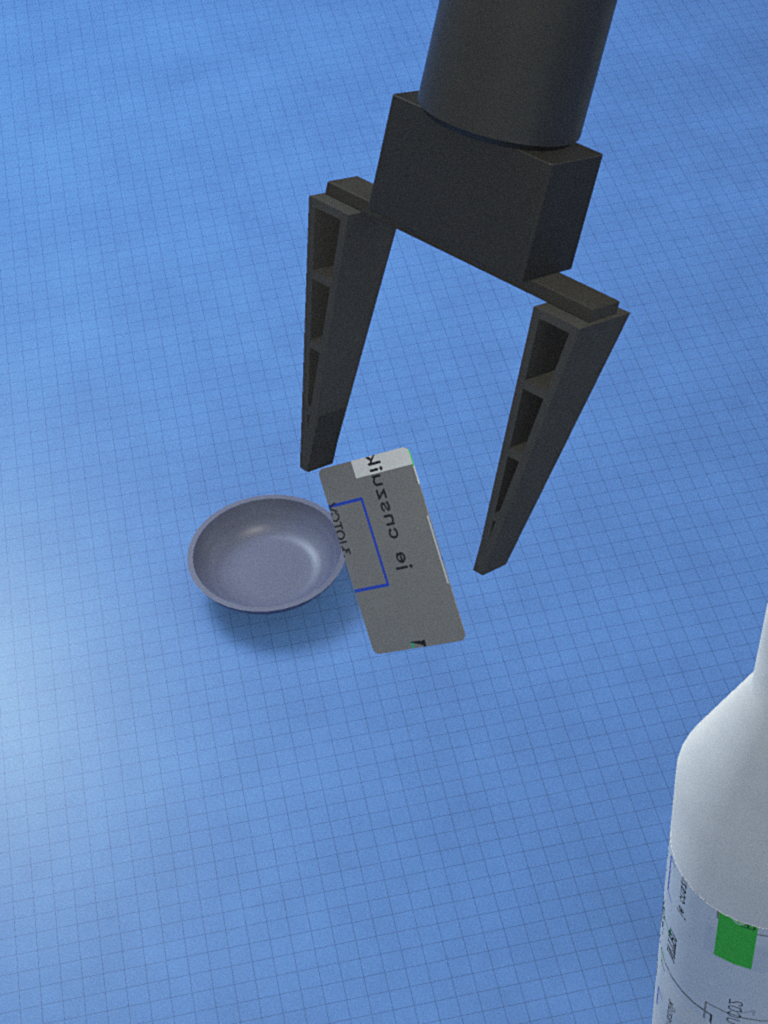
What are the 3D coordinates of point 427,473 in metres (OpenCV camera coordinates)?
(0.024, -0.022, 1.029)

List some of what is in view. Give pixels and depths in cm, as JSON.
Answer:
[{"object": "card", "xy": [392, 552], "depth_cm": 79.4}]

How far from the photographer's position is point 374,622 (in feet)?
2.660

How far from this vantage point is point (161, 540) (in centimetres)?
100.4

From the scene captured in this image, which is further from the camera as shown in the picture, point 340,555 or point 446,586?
point 340,555

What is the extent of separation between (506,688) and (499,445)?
17.6 centimetres

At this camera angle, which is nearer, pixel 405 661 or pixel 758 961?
pixel 758 961

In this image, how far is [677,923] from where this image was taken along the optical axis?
0.684m

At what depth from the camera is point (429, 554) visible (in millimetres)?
781

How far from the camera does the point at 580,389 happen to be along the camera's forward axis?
71.7 centimetres

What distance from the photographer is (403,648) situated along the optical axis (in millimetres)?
804

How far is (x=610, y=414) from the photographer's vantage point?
105.4cm

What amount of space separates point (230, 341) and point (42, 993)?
0.444 meters

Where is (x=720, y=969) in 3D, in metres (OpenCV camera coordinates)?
(0.124, 0.168, 0.675)

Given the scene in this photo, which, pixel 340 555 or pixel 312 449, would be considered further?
pixel 340 555

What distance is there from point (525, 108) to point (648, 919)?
1.209ft

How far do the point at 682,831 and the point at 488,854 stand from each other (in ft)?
0.705

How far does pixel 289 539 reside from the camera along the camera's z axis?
99.3cm
